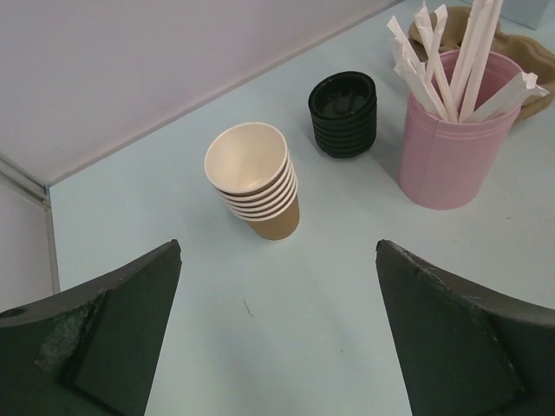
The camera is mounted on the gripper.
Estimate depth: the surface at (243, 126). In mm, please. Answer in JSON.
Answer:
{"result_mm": 364}
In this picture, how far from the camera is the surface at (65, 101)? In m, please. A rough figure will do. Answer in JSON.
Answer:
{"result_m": 0.54}
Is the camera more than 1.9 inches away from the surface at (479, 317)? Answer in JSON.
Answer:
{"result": true}
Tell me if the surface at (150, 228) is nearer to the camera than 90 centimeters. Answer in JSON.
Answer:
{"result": true}
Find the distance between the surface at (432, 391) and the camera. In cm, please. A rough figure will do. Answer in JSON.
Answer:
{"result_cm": 10}
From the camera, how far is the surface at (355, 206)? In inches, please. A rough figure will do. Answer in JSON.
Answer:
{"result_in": 18}
